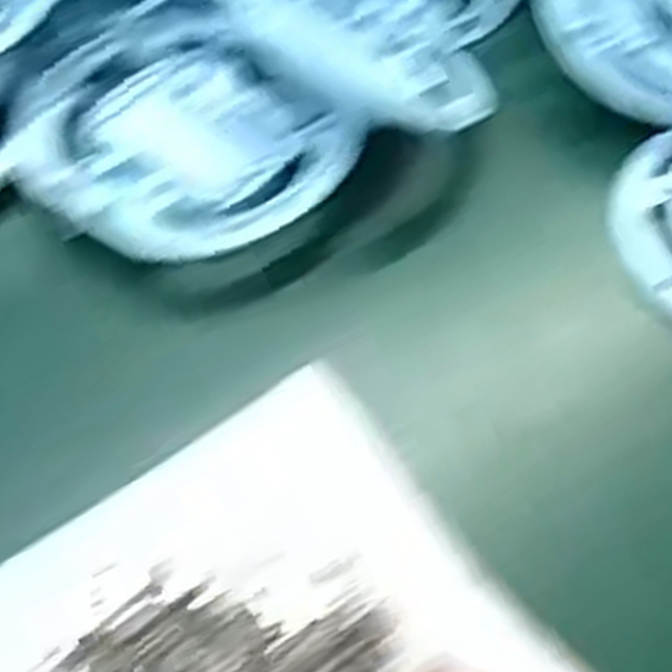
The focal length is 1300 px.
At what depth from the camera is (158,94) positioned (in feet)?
1.504

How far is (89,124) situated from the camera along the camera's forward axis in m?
0.448

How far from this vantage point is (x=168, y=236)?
417 mm

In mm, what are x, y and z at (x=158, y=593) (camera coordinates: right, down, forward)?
(-46, 68, 354)

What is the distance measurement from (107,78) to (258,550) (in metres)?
0.189

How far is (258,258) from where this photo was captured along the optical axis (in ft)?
1.484

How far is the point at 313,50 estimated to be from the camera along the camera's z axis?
0.441m

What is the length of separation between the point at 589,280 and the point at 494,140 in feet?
0.204

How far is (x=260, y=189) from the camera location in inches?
17.02

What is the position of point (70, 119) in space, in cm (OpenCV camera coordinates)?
(-8.9, -7.3, 44.8)

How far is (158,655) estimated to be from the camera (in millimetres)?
341

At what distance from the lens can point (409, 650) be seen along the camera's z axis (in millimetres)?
338

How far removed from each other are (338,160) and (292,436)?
10.3cm

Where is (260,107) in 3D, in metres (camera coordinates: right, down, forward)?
(-0.025, -0.078, 0.444)

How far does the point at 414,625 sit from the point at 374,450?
0.055 metres

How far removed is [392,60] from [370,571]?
0.193 m

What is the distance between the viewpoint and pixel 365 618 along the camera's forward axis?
342 millimetres
